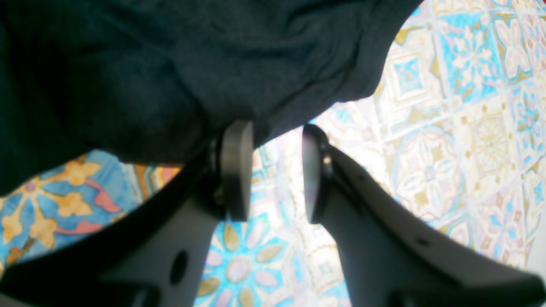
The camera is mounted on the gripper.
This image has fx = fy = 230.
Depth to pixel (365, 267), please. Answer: 2.7 inches
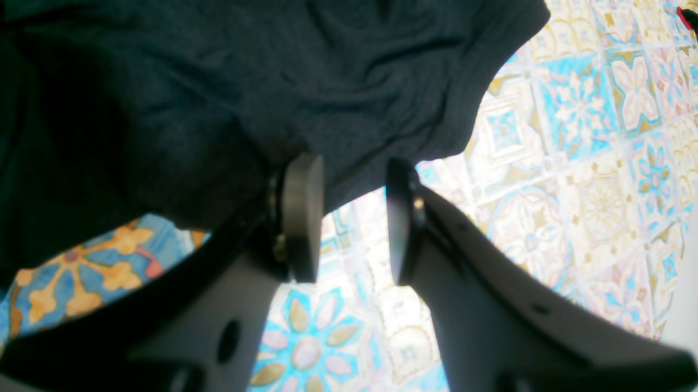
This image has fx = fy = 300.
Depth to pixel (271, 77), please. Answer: 6.4 inches
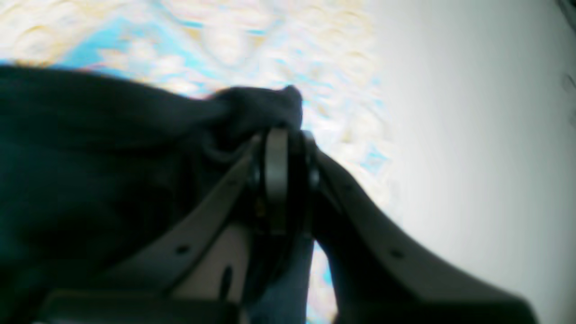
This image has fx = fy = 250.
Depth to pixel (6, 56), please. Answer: 5.9 inches
